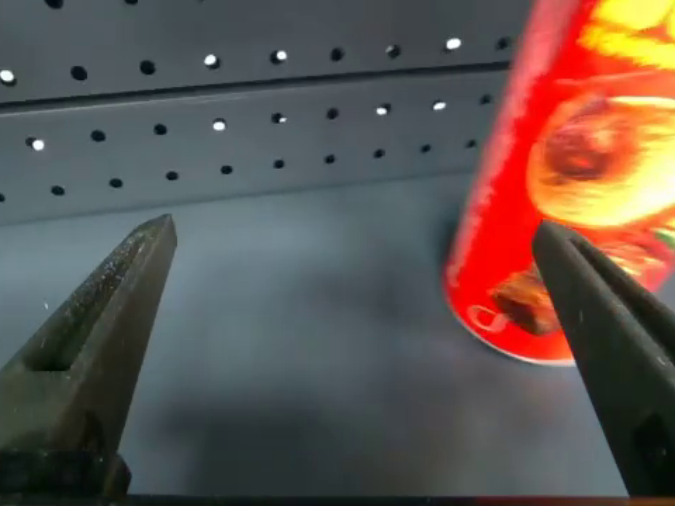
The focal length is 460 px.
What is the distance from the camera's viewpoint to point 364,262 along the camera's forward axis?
0.194 metres

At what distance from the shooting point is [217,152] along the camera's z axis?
0.204 m

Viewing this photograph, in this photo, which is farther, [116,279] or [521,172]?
[521,172]

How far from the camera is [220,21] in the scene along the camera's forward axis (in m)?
0.169

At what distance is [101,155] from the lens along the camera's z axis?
7.51 inches

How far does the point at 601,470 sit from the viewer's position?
0.472 ft

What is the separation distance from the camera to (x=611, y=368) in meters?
0.093

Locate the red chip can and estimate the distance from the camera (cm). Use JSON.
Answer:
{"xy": [571, 167], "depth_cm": 12.2}

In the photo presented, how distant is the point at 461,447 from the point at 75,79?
0.619 feet

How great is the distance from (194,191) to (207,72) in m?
0.057

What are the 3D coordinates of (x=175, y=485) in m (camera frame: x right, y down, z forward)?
(-0.047, 0.067, 0.129)

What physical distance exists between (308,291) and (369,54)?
0.101 meters

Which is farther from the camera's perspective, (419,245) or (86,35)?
(419,245)

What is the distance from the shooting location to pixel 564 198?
5.05 inches

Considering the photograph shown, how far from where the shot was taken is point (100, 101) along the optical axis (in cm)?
17.8

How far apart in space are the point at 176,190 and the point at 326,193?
0.234 ft

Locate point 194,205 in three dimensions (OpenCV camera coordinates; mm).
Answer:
(-67, -22, 214)

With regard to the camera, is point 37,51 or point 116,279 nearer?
point 116,279
